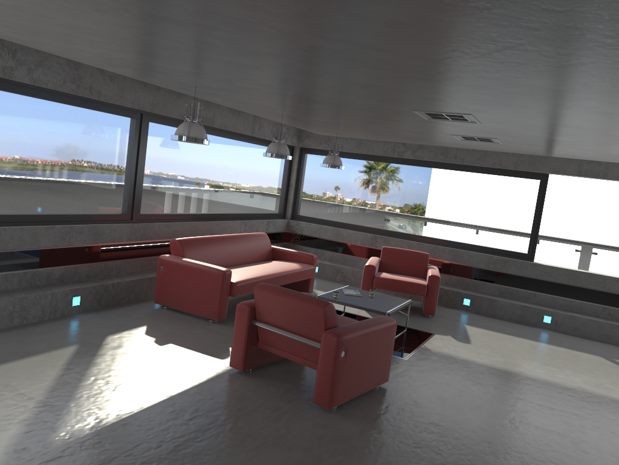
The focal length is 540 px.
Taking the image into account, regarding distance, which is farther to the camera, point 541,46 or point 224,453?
point 224,453

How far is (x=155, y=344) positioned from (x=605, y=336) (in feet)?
21.9

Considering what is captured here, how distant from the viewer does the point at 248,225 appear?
31.8 ft

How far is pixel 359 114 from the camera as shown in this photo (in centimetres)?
593

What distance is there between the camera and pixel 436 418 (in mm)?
4581

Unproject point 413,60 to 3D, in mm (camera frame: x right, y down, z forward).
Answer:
(607, -1001, 3120)

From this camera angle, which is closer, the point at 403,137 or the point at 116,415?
the point at 116,415

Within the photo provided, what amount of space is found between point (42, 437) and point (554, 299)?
7.87 meters

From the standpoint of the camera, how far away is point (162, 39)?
346 cm

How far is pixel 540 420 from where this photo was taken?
4.84m

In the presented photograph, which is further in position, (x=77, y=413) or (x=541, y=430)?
(x=541, y=430)

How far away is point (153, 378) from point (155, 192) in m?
3.61

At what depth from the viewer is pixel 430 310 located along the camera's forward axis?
8.20 metres

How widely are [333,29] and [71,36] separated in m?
2.09

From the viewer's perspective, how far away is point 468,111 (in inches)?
185

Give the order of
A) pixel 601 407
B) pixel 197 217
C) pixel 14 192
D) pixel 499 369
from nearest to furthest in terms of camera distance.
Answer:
pixel 601 407 → pixel 14 192 → pixel 499 369 → pixel 197 217

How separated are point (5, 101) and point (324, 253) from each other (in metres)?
6.44

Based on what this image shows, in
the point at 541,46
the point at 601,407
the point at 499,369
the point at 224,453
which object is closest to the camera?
the point at 541,46

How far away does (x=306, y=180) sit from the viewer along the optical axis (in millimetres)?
10980

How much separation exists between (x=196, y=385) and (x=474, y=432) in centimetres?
236

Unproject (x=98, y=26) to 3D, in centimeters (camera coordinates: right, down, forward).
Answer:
(-132, -128, 334)

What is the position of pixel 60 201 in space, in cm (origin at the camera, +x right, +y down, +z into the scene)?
(-290, -36, 625)

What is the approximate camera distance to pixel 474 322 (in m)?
8.32
